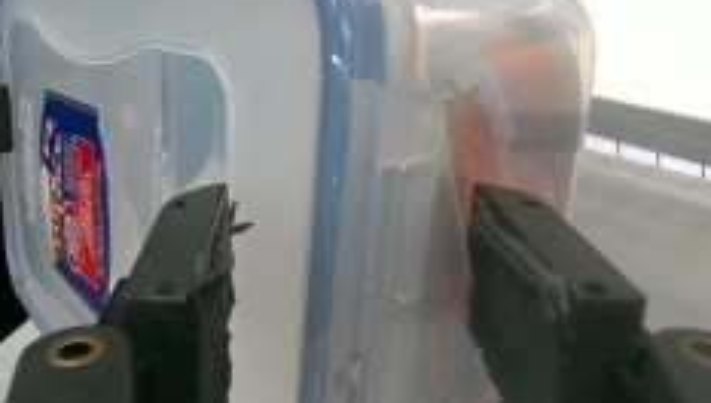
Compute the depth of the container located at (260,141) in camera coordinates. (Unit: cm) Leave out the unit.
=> 10.0
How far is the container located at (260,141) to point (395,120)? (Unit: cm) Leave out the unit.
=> 2.5
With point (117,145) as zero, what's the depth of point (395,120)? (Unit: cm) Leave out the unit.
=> -9.0
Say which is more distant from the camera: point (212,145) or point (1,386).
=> point (1,386)
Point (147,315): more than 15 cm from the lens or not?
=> Nope.
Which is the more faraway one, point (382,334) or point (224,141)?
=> point (224,141)
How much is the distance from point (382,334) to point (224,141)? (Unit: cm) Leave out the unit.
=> 4.6
